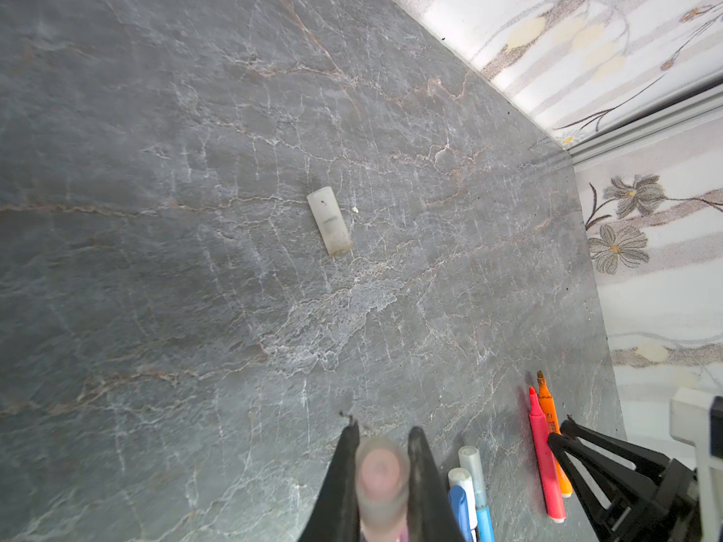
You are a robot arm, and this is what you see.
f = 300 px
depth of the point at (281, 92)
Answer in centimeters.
17.8 centimeters
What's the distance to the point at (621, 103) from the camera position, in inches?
20.7 inches
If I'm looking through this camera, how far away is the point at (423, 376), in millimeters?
214 millimeters
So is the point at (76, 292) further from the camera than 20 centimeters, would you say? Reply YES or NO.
NO
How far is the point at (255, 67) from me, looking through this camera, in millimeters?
171 millimeters
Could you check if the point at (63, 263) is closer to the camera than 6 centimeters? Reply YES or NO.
NO
